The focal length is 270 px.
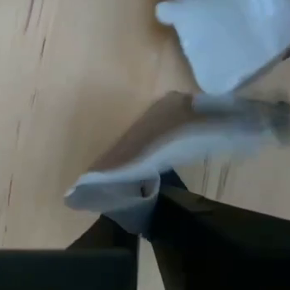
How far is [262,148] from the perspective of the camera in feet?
0.40

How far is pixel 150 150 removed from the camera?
10.5 cm

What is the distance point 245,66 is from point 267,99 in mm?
18

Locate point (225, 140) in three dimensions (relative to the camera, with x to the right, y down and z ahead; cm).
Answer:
(3.3, -0.2, 11.6)

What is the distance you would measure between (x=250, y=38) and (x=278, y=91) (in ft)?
0.09

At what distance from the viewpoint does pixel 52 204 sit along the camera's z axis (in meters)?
0.10

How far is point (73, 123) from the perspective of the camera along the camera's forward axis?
0.10 m

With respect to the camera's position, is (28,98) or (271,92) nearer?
(28,98)

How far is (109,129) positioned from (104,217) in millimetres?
42

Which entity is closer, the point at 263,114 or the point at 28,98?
the point at 28,98

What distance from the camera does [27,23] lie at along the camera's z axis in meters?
0.10

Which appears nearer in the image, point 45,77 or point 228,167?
point 45,77

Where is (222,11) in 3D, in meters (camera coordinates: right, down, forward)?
(0.030, -0.052, 0.108)

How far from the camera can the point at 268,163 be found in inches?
4.86

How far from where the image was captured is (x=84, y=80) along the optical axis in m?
0.10

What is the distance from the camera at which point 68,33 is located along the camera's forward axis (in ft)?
0.33

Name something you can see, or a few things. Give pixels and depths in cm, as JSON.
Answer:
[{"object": "white scrap", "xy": [122, 192], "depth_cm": 9.0}]
